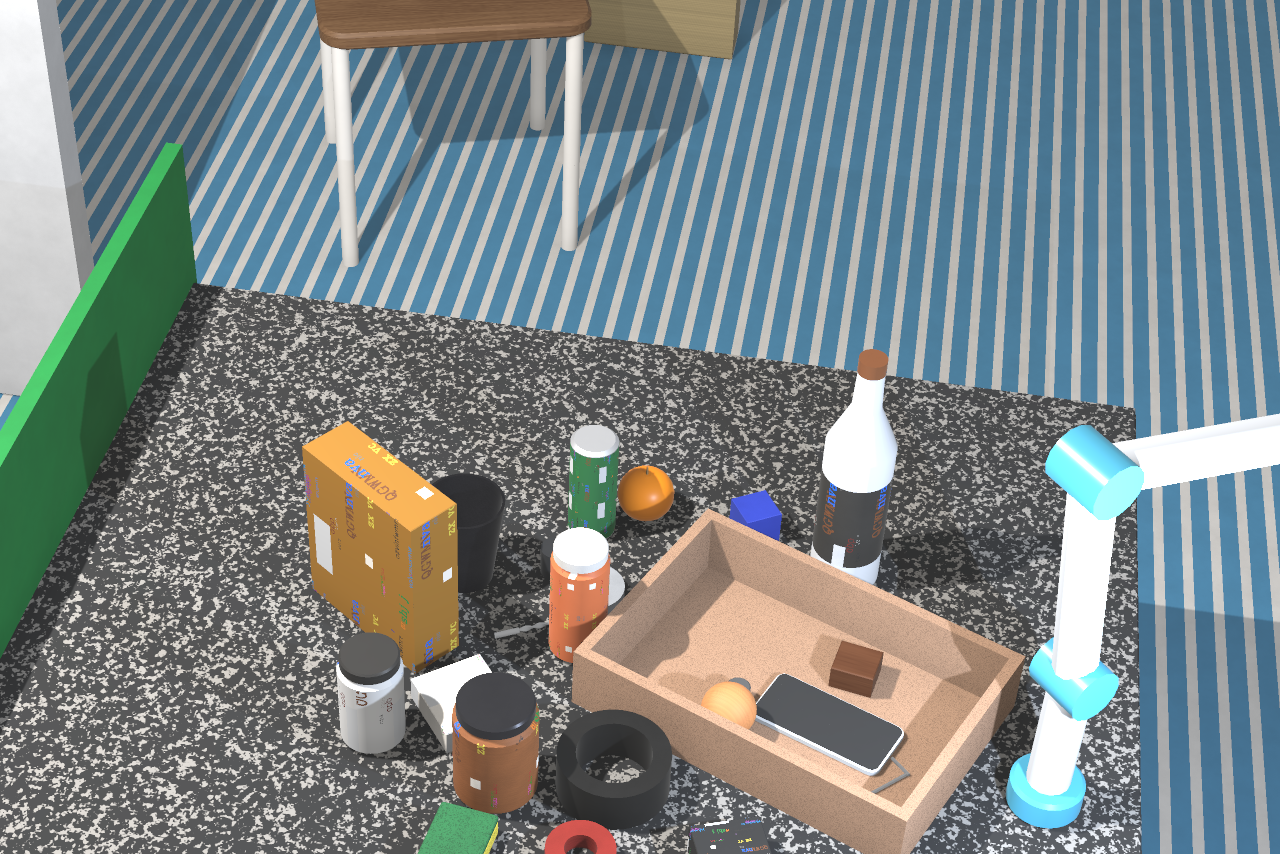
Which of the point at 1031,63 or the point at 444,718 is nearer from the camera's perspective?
the point at 444,718

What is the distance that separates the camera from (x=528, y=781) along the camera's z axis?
2.189 meters

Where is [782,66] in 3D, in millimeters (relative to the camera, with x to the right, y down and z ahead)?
(279, -706, 4405)

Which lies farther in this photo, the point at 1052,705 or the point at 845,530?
the point at 845,530

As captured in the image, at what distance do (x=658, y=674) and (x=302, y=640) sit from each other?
0.376 meters

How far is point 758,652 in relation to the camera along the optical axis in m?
2.378

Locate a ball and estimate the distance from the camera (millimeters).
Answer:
(731,703), 2250 millimeters

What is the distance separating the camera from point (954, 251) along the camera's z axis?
3.966 meters

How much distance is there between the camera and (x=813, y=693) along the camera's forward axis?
232.6cm

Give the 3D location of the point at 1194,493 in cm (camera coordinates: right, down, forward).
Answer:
(86.5, 10.4, 351.0)

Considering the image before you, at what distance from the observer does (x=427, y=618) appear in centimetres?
230.1

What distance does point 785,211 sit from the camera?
13.241 feet

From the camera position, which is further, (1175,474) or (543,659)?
(543,659)

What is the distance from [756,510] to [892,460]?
202 millimetres

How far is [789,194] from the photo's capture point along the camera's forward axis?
4.077 metres

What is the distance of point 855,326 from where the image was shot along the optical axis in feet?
12.441

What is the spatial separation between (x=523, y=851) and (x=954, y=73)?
8.544 feet

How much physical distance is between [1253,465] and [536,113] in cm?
239.8
